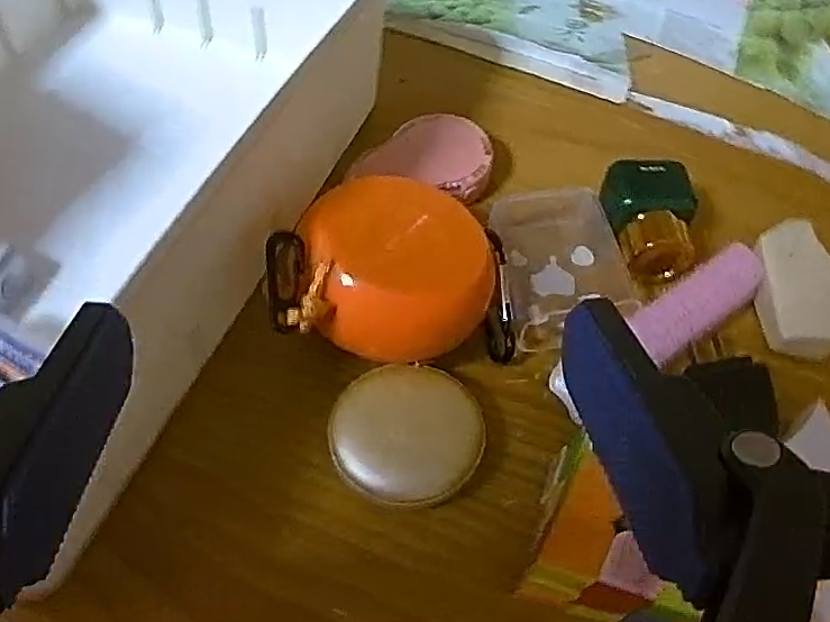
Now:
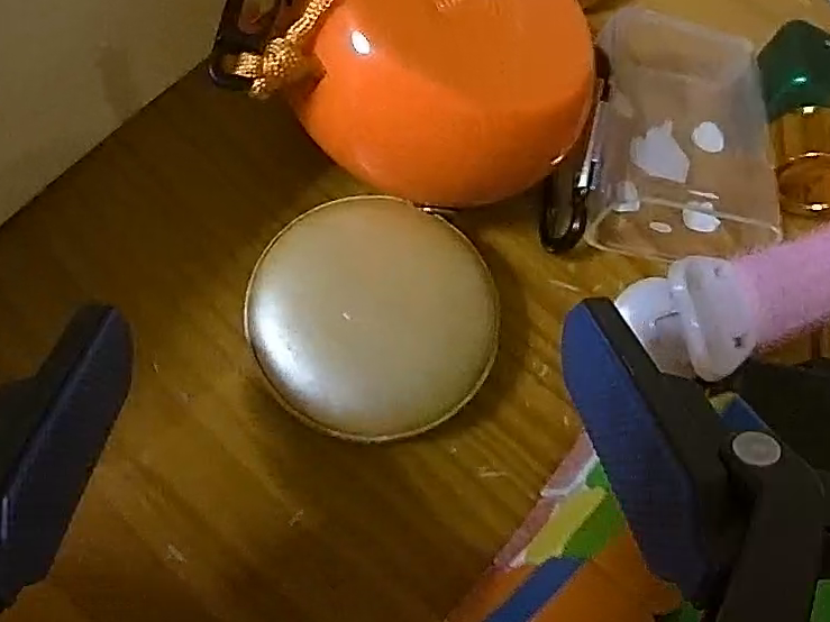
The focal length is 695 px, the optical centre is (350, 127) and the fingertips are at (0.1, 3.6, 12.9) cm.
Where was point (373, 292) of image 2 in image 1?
[402, 421]
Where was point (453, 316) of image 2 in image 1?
[454, 418]
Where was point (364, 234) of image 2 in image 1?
[385, 390]
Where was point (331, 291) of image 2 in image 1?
[378, 428]
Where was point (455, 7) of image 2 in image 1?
[398, 243]
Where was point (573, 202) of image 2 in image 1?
[503, 331]
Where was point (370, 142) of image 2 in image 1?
[373, 337]
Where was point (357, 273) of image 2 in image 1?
[390, 413]
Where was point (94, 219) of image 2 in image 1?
[205, 432]
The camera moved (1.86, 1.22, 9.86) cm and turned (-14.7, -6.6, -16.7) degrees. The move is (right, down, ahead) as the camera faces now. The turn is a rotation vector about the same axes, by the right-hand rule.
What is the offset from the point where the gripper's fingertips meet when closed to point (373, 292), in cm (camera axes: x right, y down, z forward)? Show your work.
Match in image 1: (402, 421)
Lens distortion: too large to triangulate
Estimated depth ~ 14.6 cm
Right of the camera = (x - centre x) * depth / focal length = (373 - 350) * 14.6 / 695 = 0.5 cm
Down from the camera = (y - centre y) * depth / focal length = (292 - 127) * 14.6 / 695 = 3.5 cm
Offset = (right, down, depth) - fingertips = (0.5, 3.5, 14.6) - (0.1, 3.6, 12.9) = (0.4, -0.1, 1.7) cm
Would closing now pinch that exact spot? no
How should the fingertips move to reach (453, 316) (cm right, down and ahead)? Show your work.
Match in image 1: (454, 418)
Lens distortion: too large to triangulate
Estimated depth ~ 14.5 cm
Right of the camera ~ 2.2 cm
Down from the camera ~ 4.1 cm
Offset = (right, down, depth) - fingertips = (2.2, 4.1, 14.5) - (0.1, 3.6, 12.9) = (2.1, 0.5, 1.6) cm
Would closing now pinch that exact spot? maybe
